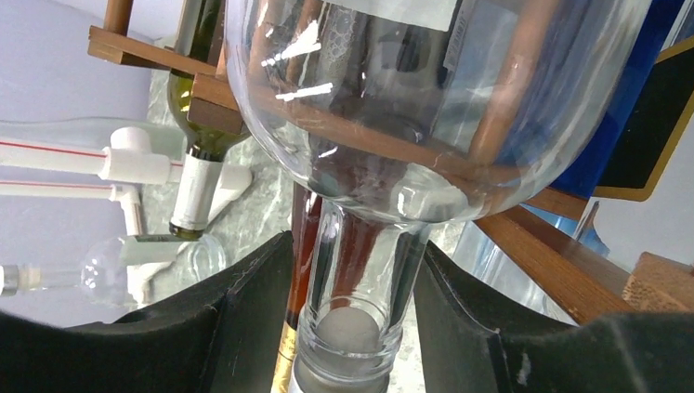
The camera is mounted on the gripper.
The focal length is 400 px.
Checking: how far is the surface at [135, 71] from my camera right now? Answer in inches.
Depth: 32.8 inches.
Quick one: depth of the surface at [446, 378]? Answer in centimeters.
The surface at [446, 378] sits about 8.0 centimeters away.
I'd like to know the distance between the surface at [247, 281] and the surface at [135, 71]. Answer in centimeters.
About 88.7 centimeters, straight-line.
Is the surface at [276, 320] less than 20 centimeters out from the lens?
Yes
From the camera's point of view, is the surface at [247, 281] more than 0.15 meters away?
No
